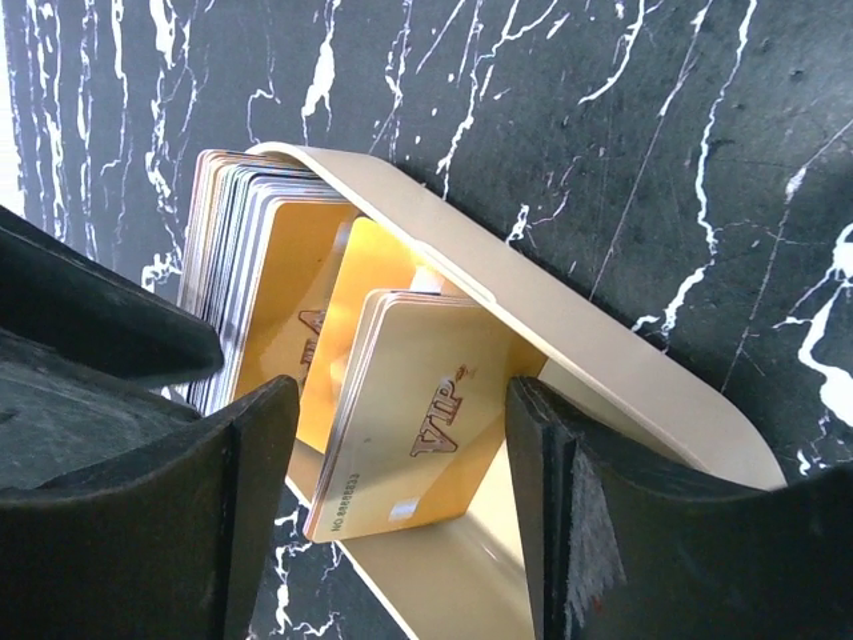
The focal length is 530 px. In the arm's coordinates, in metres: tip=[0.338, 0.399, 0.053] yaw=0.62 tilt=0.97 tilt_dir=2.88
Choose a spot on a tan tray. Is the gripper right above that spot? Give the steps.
Tan tray: pixel (448, 579)
Going straight down, the gripper lands at: (399, 384)
Gap right in the image ≈ 0.012 m
Gap up in the image ≈ -0.063 m
Image right, in the arm's axes = (cos(yaw), sin(yaw)) = (cos(0.62), sin(0.62)) = (0.814, 0.581)
Image up, in the arm's axes = (-sin(yaw), cos(yaw)) = (-0.581, 0.814)
Move = gap right · image right + gap up · image up = 0.012 · (0.814, 0.581) + (-0.063) · (-0.581, 0.814) = (0.046, -0.044) m
Goal = tip + move = (0.338, 0.399) + (0.046, -0.044) = (0.384, 0.355) m
Distance to move = √(0.046² + (-0.044)²) = 0.064 m
Lined up (within 0.02 m)? 0.064 ≥ 0.02, so no
